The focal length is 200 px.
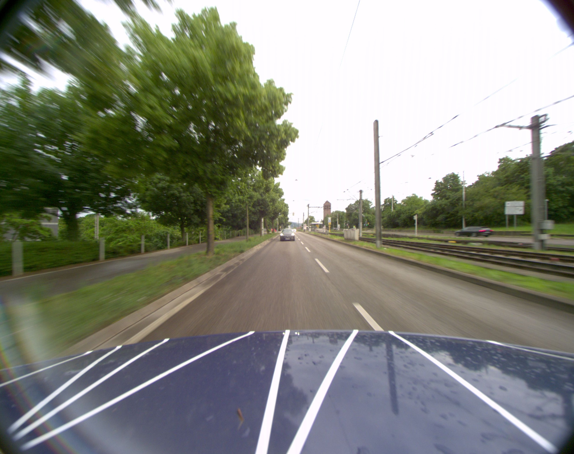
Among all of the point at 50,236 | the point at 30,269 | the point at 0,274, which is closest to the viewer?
the point at 0,274

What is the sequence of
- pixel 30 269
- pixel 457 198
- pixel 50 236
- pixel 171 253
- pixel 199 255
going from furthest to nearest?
pixel 457 198, pixel 50 236, pixel 171 253, pixel 199 255, pixel 30 269

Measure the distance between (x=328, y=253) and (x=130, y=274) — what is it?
9640mm

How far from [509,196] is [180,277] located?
45.1 meters

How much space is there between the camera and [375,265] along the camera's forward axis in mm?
8519

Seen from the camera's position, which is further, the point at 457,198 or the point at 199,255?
the point at 457,198

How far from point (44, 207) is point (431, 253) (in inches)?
790

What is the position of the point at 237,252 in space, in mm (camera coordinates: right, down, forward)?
(-2743, 1266, 10838)

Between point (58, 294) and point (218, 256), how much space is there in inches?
206

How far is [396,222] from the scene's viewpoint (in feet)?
187

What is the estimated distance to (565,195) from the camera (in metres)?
31.9

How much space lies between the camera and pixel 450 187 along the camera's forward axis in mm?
48826

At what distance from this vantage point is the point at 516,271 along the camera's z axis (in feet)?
23.3

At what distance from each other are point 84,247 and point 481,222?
4874 cm

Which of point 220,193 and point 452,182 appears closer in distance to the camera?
point 220,193

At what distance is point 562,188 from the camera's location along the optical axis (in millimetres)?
32383

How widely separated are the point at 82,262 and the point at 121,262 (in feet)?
4.27

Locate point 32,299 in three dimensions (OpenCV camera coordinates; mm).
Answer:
(-5139, 1410, 4055)

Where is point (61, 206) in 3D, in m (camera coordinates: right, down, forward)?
(-11.40, -1.14, 10.16)

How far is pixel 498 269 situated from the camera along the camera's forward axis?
6931 mm

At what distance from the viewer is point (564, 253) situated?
450 inches

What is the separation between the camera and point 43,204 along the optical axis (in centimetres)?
937

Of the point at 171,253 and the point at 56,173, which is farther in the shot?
the point at 171,253
